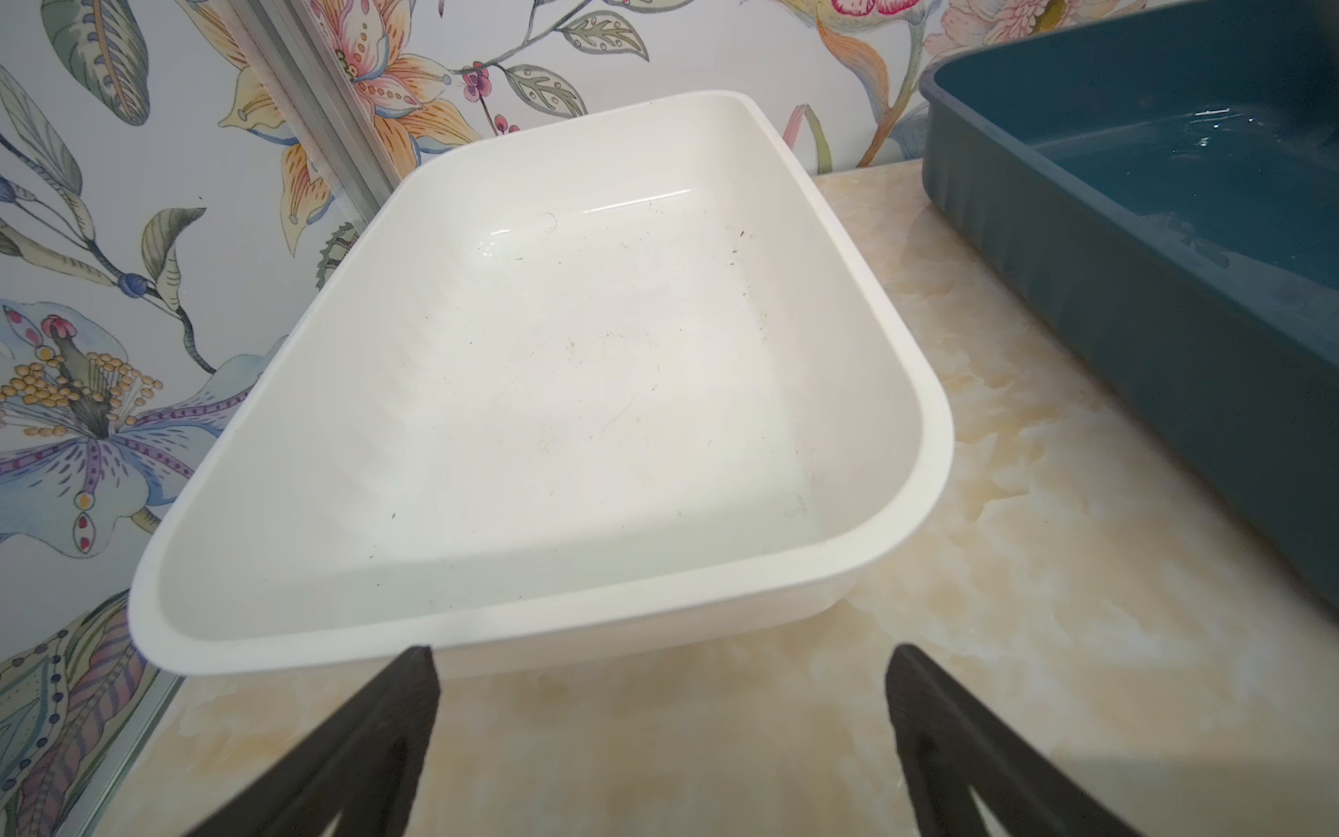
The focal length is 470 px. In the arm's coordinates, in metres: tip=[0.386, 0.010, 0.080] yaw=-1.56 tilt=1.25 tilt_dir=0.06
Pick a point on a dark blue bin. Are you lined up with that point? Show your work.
Dark blue bin: pixel (1132, 146)
Spot straight below the gripper: (702, 753)
Offset right in the picture ~ 0.306 m
Offset up in the picture ~ 0.300 m
Picture right, in the arm's axes = (cos(yaw), sin(yaw)) = (cos(-1.56), sin(-1.56)) = (0.011, -1.000)
Picture up, in the arm's axes = (-sin(yaw), cos(yaw)) = (1.000, 0.011)
Move = offset right * picture right + offset up * picture up = 0.306 * (0.011, -1.000) + 0.300 * (1.000, 0.011) = (0.303, -0.303) m
Target = tip + move = (0.386, 0.010) + (0.303, -0.303) = (0.689, -0.293) m
Length of the move = sqrt(0.303**2 + (-0.303)**2) = 0.429 m
Lined up (within 0.02 m)? 0.429 >= 0.02, so no
